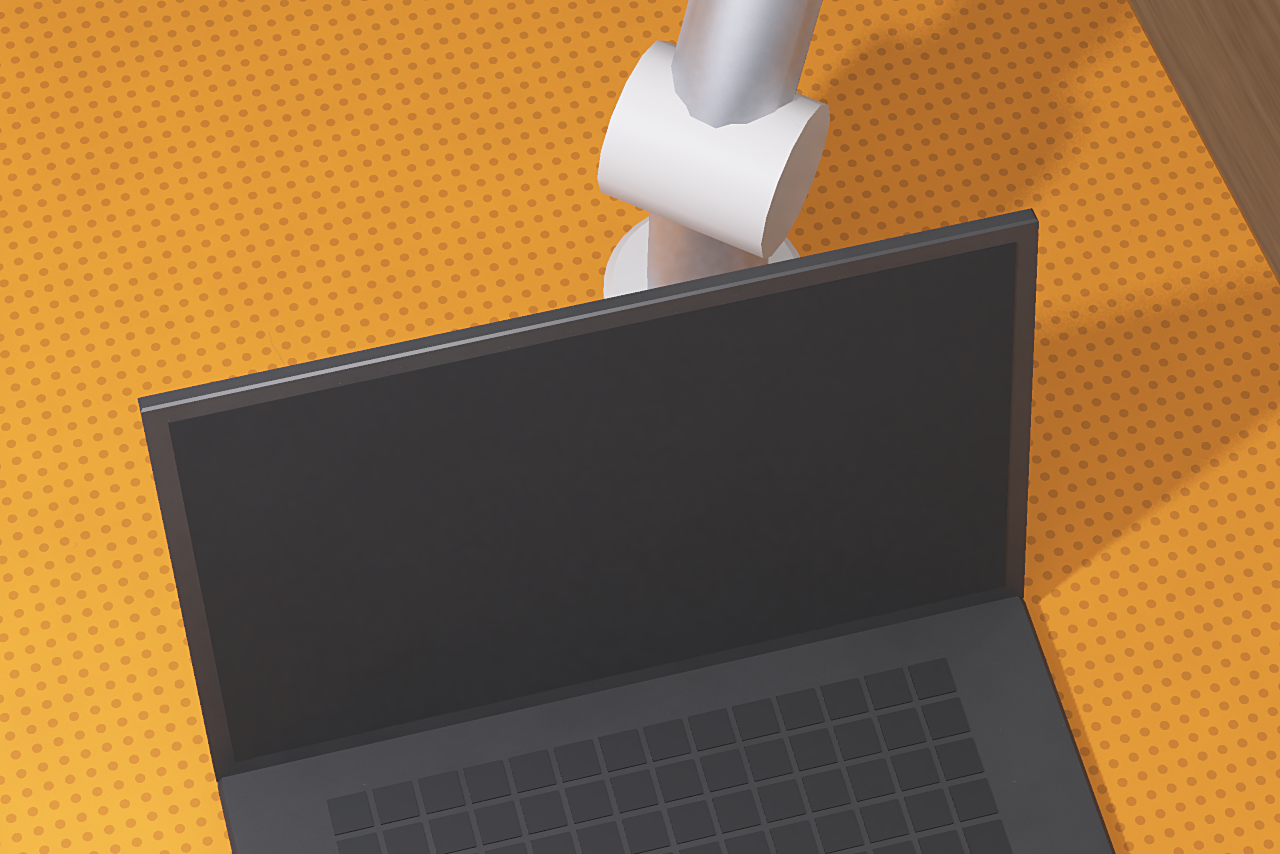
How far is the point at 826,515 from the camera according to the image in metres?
1.46

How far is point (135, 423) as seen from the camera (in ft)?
5.16

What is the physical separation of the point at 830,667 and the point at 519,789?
14.1cm

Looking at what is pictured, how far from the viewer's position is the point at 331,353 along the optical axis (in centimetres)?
159.1

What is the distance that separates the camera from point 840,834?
1.46m

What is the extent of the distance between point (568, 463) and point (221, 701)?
0.17m

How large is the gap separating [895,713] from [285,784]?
9.93 inches

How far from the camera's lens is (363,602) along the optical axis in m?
1.42

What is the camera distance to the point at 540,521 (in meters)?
1.42

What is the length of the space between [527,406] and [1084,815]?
0.30 m

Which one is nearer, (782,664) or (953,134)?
(782,664)

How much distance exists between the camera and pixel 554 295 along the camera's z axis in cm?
160.9

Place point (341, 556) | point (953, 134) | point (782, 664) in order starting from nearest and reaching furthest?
point (341, 556), point (782, 664), point (953, 134)

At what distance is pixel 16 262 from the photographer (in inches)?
63.51

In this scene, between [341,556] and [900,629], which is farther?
[900,629]

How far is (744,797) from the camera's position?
4.823ft

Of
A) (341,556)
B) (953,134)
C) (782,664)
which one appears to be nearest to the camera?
(341,556)

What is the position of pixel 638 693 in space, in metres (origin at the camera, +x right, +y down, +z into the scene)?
(-0.001, 0.110, 1.495)

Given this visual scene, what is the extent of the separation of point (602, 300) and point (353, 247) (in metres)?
0.29

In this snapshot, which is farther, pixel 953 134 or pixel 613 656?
pixel 953 134

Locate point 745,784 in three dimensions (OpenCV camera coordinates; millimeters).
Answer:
(43, 146, 1474)

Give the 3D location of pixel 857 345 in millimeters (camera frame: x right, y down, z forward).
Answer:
(84, -31, 1393)

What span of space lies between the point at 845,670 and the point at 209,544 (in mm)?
285
